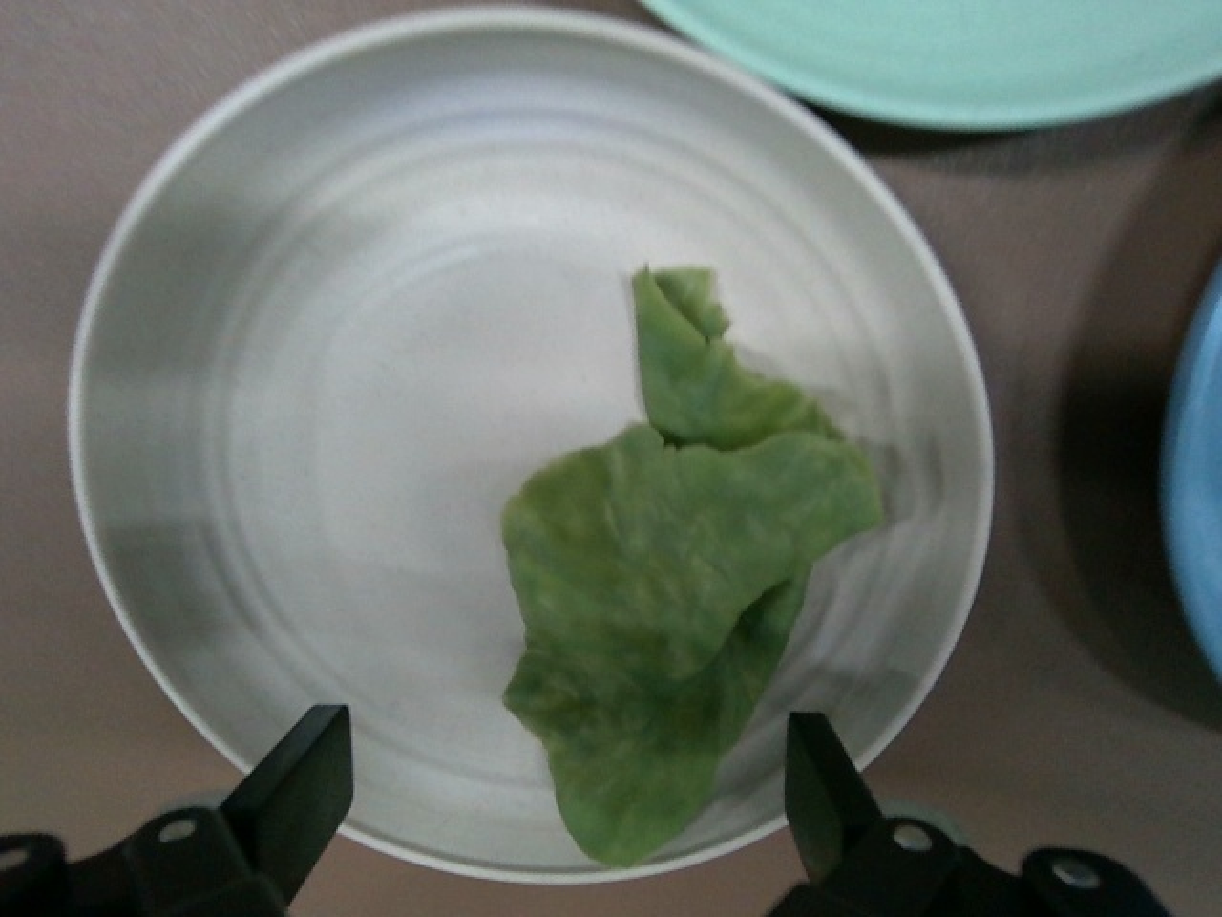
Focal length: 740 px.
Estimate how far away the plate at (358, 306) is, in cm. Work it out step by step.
Physical size ~ 19.3 cm
Opposite edges: (136, 196), (924, 690)
Apparent size = sqrt((924 - 136)**2 + (690 - 196)**2) = 930 px
Depth = focal length * physical size / apparent size = 740 * 19.3 / 930 = 15.4 cm
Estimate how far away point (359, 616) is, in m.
0.194
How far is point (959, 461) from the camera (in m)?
0.152
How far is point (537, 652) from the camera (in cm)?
18.9
